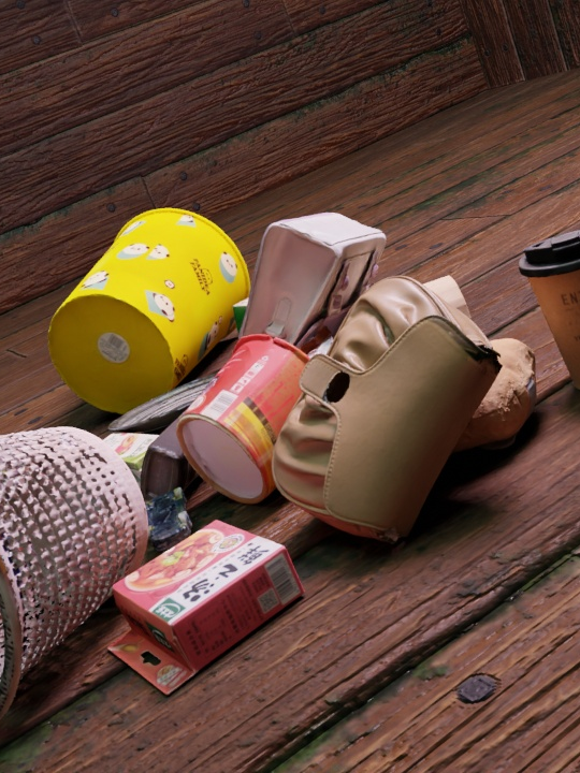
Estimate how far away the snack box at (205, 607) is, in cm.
73.9
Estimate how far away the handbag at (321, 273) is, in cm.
109.3
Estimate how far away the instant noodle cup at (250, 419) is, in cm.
92.8
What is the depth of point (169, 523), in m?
0.892
